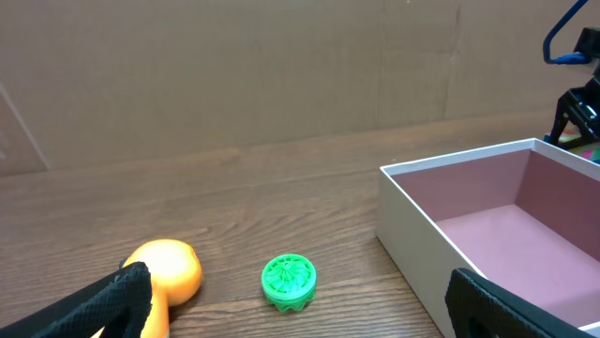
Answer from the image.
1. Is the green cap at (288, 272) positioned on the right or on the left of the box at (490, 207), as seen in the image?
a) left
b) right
a)
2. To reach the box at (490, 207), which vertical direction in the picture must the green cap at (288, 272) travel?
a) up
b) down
a)
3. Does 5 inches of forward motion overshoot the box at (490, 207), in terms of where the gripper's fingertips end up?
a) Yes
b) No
b)
